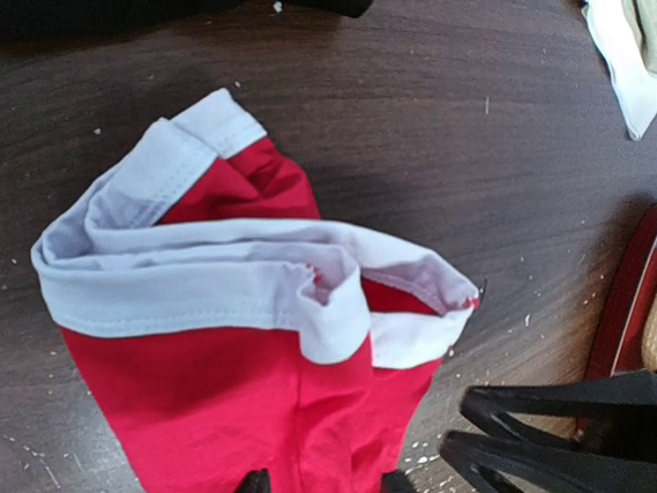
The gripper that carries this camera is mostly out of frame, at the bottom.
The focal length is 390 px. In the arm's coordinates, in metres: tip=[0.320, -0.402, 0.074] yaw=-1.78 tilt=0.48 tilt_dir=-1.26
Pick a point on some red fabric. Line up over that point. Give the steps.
Red fabric: pixel (203, 406)
Going straight down, the gripper lands at: (282, 422)
Offset right in the image: about -0.025 m
Offset up in the image: about 0.013 m
Image right, in the arm's axes = (cos(yaw), sin(yaw)) = (cos(-1.78), sin(-1.78)) = (-0.208, -0.978)
Image up, in the arm's axes = (-sin(yaw), cos(yaw)) = (0.978, -0.208)
Move = offset right * image right + offset up * image up = -0.025 * (-0.208, -0.978) + 0.013 * (0.978, -0.208) = (0.018, 0.022) m
Goal = tip + move = (0.320, -0.402) + (0.018, 0.022) = (0.338, -0.380) m
Distance to move = sqrt(0.018^2 + 0.022^2) = 0.028 m
Lined up already (within 0.02 m)? 0.028 >= 0.02, so no
